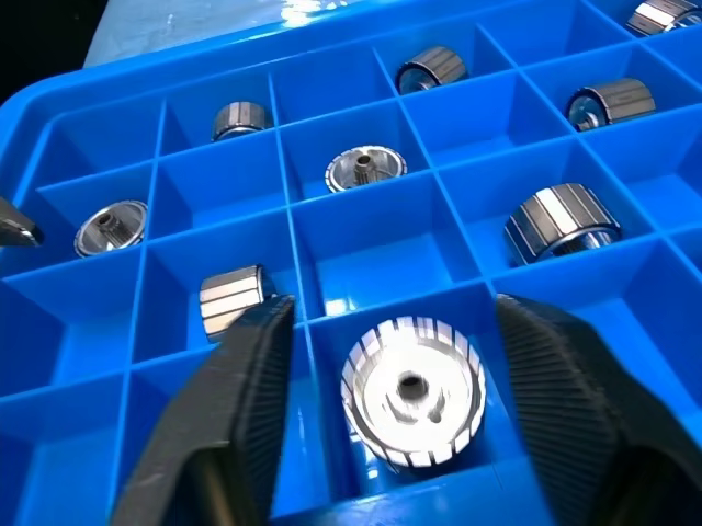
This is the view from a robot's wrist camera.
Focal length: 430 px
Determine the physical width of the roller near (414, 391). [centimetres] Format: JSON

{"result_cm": 4}

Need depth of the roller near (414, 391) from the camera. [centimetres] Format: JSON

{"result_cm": 12}

